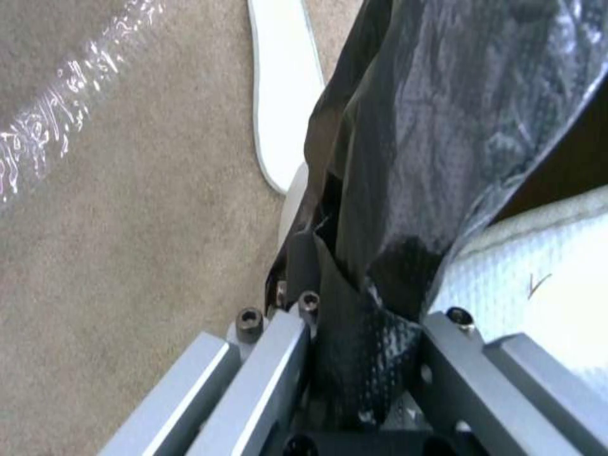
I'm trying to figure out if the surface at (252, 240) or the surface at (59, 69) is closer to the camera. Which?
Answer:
The surface at (59, 69).
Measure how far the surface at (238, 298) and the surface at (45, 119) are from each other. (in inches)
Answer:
About 10.4 inches.
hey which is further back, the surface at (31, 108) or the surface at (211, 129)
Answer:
The surface at (211, 129).
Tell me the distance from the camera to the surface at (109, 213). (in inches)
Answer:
About 13.7 inches.
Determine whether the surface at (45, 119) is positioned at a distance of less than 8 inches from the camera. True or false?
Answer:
False.
